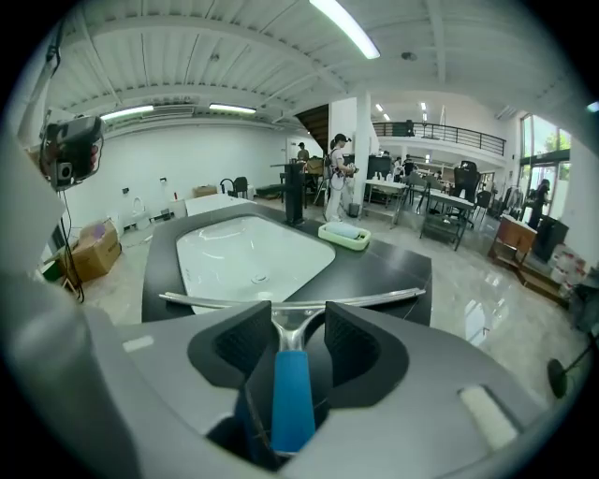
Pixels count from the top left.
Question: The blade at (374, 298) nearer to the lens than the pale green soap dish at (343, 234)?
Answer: yes

